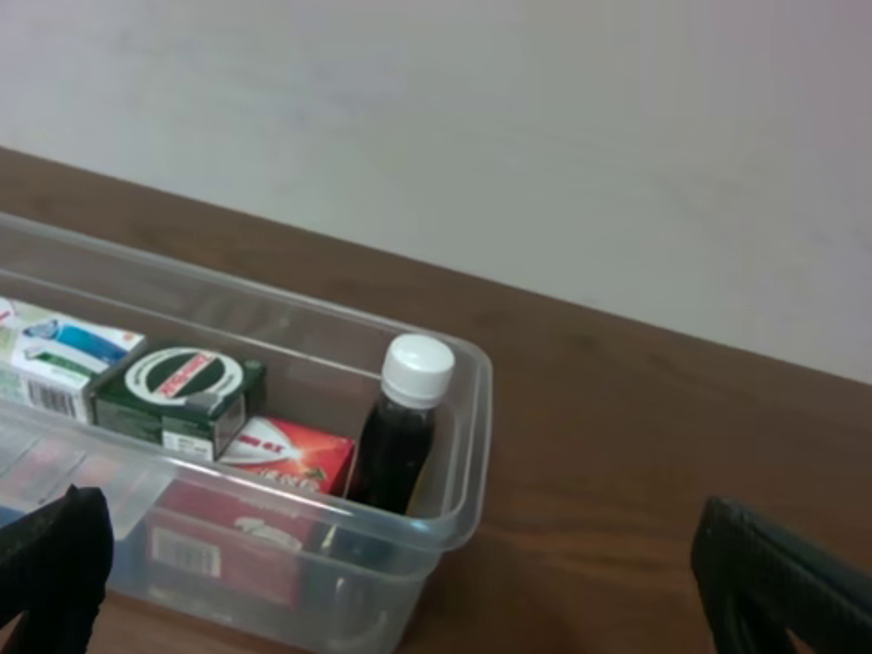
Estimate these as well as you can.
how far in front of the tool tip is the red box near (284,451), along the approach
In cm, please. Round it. ~17 centimeters
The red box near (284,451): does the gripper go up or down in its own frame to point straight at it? down
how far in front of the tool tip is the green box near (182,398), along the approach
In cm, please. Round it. ~16 centimeters
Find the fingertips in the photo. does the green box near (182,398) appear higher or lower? higher
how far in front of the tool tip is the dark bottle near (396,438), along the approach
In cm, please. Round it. ~14 centimeters
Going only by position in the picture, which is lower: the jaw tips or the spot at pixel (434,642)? the spot at pixel (434,642)
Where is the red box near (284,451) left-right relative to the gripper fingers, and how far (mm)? 59 millimeters to the left
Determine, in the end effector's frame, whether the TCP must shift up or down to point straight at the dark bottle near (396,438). down
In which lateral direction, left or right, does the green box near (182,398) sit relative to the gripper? left
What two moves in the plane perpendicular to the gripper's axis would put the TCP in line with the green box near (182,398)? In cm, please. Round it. 10 centimeters to the left / 8 centimeters down
